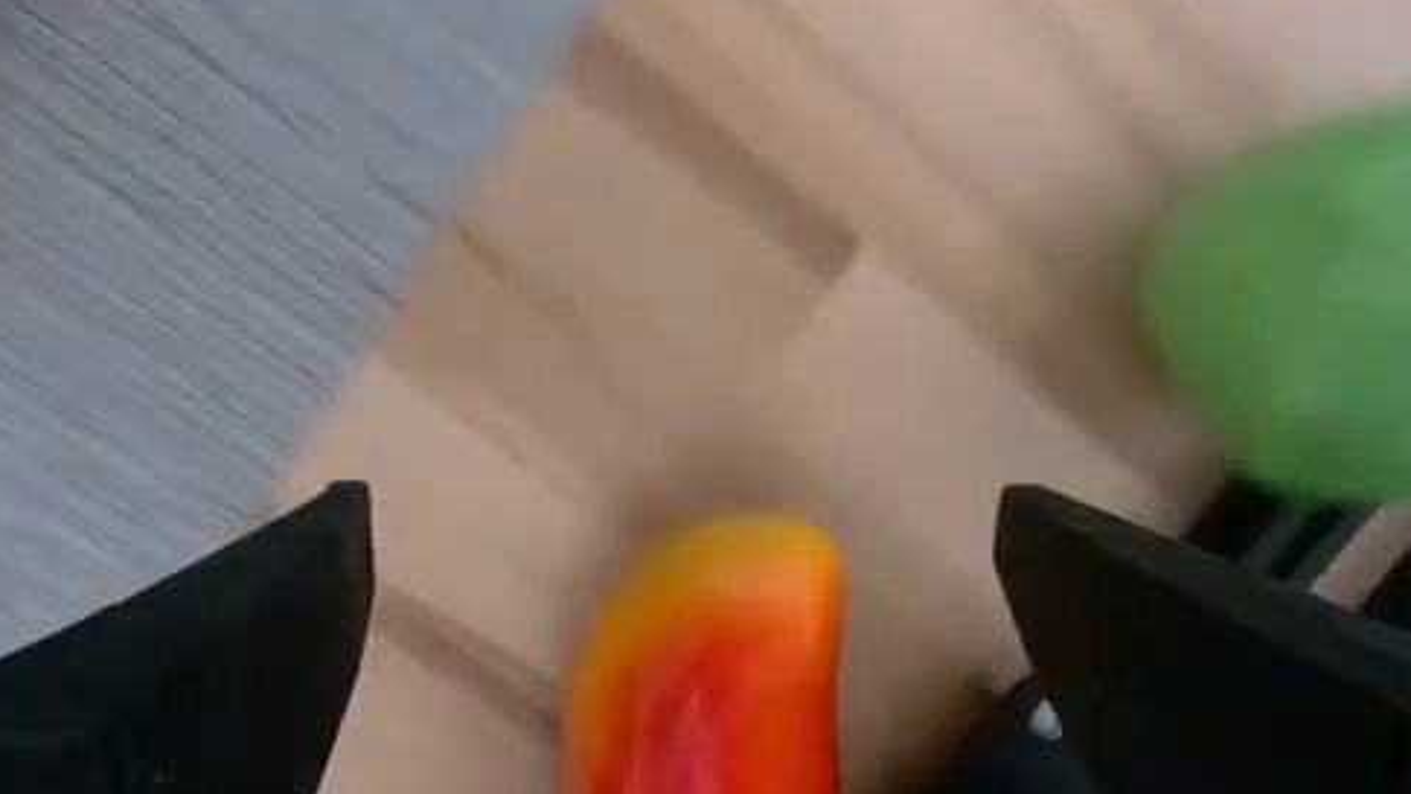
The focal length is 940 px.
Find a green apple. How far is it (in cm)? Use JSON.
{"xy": [1360, 303], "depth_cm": 17.9}
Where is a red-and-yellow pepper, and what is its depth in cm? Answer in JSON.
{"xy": [702, 696], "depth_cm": 18.5}
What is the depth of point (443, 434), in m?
0.22
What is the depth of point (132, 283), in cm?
21.2
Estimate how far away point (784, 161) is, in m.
0.22
